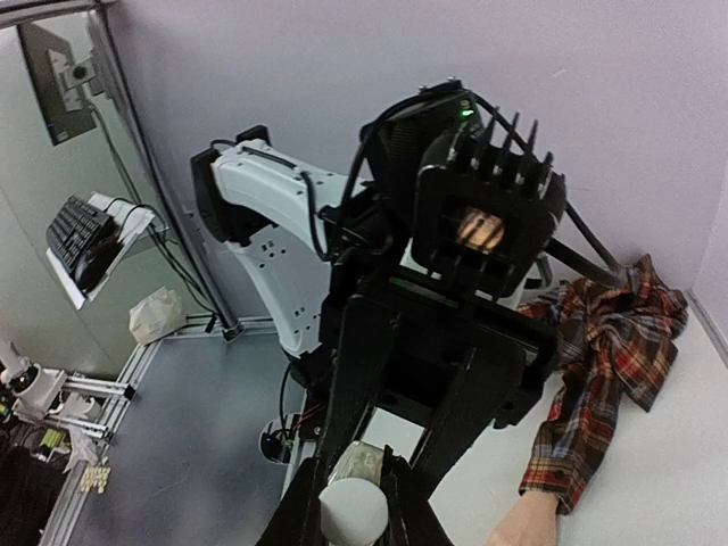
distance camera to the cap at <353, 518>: 7.1 centimeters
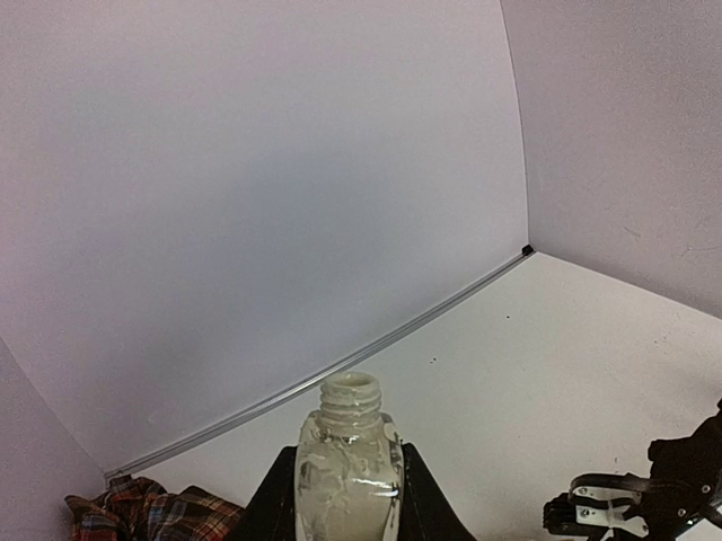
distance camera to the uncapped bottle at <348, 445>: 7.7 centimeters
